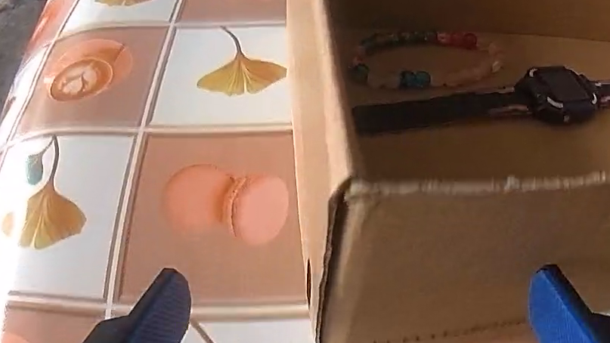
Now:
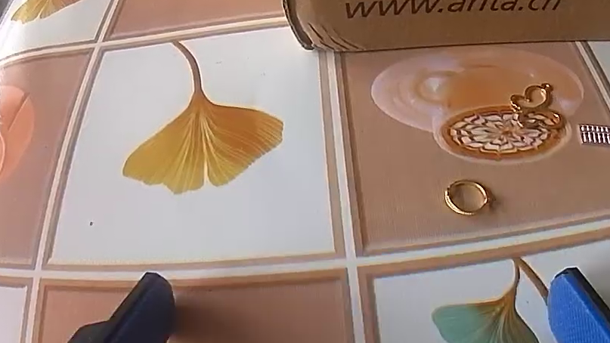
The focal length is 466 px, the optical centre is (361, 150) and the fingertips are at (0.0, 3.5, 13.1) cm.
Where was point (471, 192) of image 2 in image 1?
out of view
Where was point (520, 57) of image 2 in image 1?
out of view
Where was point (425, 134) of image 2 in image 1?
out of view
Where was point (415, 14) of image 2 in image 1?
[433, 339]
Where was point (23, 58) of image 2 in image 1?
[28, 303]
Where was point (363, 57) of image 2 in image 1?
out of view
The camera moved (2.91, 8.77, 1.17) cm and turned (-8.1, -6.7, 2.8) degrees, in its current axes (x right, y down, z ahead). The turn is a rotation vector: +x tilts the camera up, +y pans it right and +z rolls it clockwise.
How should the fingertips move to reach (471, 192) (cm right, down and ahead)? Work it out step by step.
Match in image 1: out of view, so can't triangulate
Depth ~ 13.1 cm
Right of the camera = (x - centre x) * depth / focal length = (471 - 361) * 13.1 / 466 = 3.1 cm
Down from the camera = (y - centre y) * depth / focal length = (192 - 150) * 13.1 / 466 = 1.2 cm
From the fingertips = (right, down, depth) - fingertips = (3.1, 1.2, 13.1) - (0.0, 3.5, 13.1) = (3.1, -2.3, 0.0) cm
If I closed now, would that point be between the fingertips? no
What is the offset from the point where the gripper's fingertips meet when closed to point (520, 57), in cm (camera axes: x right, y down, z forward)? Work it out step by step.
Match in image 1: out of view, so can't triangulate
Depth ~ 16.1 cm
Right of the camera ~ 5.8 cm
Down from the camera ~ -3.4 cm
From the fingertips = (right, down, depth) - fingertips = (5.8, -3.4, 16.1) - (0.0, 3.5, 13.1) = (5.8, -6.9, 3.0) cm
If I closed now, would that point be between the fingertips? no
